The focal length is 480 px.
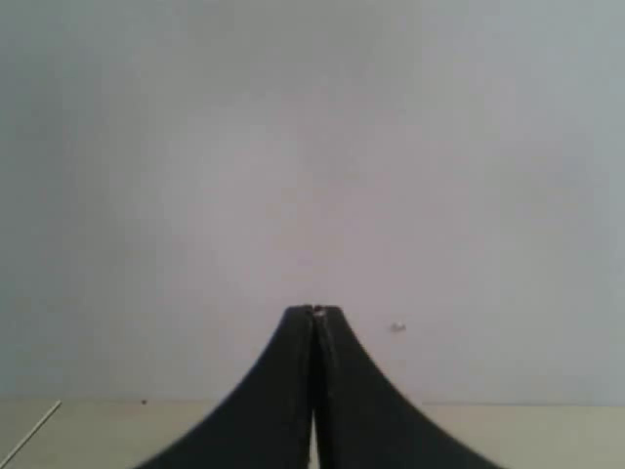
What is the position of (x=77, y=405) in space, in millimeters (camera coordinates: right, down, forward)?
(-342, 282, 714)

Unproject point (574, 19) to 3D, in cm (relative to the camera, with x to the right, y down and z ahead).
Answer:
(33.1, -24.3, 60.8)

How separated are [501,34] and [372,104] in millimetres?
180

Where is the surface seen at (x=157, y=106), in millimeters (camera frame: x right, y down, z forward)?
(-193, -135, 611)

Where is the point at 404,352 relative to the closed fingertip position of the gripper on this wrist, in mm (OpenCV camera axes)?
(142, 180, 614)

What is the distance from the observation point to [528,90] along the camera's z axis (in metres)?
0.63

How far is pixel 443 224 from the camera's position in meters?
0.68

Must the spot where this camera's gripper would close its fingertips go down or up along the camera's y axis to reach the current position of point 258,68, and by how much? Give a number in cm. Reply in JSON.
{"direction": "up", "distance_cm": 21.3}

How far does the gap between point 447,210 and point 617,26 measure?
30.8cm

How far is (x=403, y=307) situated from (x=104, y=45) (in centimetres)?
53.2

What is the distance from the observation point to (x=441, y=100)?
2.075 feet

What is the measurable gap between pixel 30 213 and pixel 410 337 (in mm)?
557

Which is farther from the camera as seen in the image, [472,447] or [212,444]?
[472,447]

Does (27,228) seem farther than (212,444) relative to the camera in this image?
Yes

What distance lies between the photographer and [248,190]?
2.139 ft

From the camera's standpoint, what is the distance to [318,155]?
0.65 metres

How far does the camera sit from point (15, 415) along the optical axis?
26.70 inches

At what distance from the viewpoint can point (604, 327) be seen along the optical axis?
0.73 m

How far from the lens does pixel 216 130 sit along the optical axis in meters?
0.63

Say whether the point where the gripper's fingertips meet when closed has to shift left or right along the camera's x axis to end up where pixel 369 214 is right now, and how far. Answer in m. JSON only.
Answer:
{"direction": "right", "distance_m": 0.082}

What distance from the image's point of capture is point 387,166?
2.153ft

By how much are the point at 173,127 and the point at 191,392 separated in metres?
0.39

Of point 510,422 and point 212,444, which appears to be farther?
point 510,422

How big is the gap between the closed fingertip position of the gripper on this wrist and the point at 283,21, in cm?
53.9

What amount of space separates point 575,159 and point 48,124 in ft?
2.26
